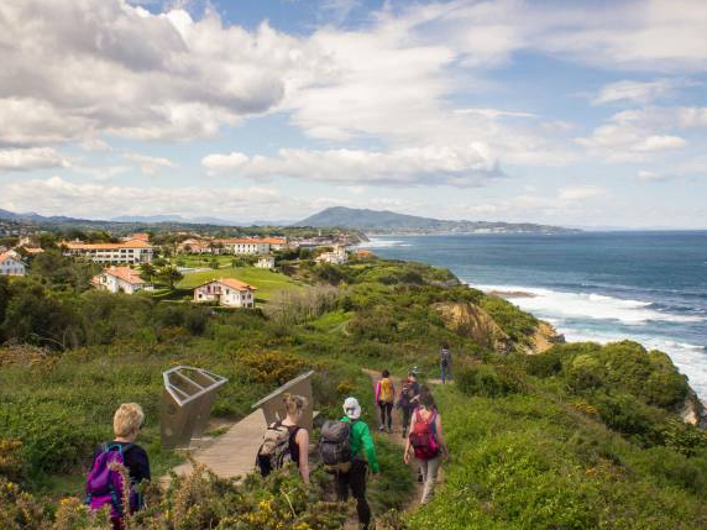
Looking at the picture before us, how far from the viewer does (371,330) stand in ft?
87.2

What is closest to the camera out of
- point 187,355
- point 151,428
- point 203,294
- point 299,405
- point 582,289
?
point 299,405

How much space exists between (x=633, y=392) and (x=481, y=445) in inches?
827

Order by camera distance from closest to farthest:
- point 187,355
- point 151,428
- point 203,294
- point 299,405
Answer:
1. point 299,405
2. point 151,428
3. point 187,355
4. point 203,294

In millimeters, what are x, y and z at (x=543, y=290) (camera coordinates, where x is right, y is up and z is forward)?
(25198, -3482, 76773)

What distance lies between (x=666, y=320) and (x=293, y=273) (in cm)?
4550

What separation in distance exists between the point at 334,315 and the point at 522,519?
29.7 metres

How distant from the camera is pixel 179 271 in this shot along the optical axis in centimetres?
7056

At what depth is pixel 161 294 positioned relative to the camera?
50440 millimetres

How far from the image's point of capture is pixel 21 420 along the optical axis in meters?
7.98

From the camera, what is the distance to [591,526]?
20.1 feet

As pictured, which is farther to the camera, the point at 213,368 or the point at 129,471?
the point at 213,368

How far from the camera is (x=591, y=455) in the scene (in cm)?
989

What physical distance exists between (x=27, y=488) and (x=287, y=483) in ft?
11.7

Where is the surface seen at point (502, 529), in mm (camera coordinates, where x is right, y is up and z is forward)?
(1535, -2750, 6000)

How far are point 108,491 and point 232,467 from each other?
3724 millimetres

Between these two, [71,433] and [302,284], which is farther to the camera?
[302,284]

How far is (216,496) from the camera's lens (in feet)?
15.2

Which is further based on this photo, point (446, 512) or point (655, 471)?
point (655, 471)

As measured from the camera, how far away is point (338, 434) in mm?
5787

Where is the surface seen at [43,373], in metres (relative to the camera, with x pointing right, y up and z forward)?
(-7.07, -2.49, 12.46)

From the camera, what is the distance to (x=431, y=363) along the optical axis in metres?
18.3

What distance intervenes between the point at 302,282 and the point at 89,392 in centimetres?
5493
